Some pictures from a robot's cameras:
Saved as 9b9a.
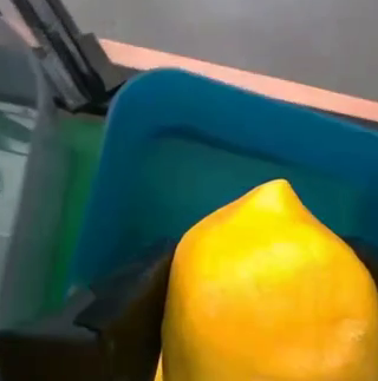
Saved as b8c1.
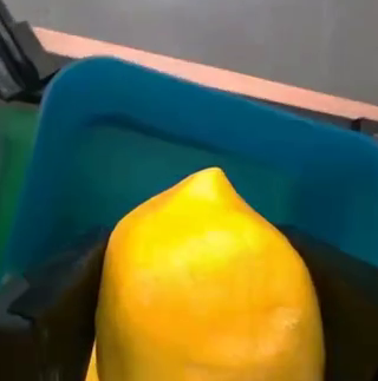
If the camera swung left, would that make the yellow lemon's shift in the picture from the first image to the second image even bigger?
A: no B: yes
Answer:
A
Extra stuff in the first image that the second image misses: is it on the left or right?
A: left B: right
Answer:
A
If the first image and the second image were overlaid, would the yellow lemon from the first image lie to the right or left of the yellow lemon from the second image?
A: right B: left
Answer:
A
